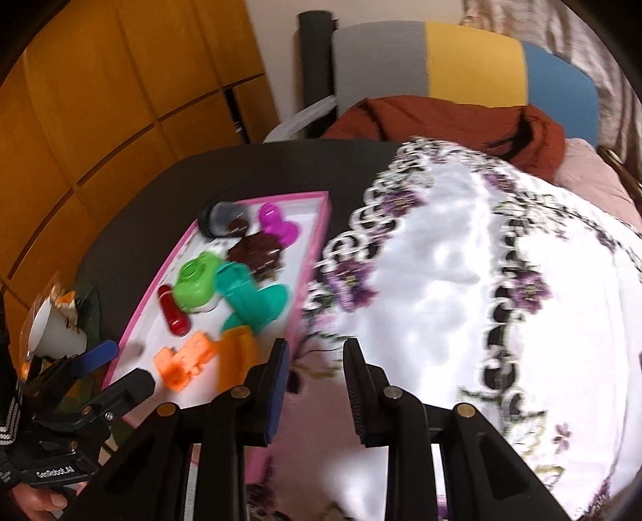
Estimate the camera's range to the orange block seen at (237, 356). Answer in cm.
About 17.8 cm from the camera.
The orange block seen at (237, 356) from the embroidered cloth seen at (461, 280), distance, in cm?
About 21.0 cm.
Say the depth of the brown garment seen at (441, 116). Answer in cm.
Around 53.5 cm.
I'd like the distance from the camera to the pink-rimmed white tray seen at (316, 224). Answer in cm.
Its depth is about 25.2 cm.
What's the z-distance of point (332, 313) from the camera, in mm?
It's roughly 214 mm from the lens.
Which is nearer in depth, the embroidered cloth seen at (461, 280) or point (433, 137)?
The embroidered cloth seen at (461, 280), I think.
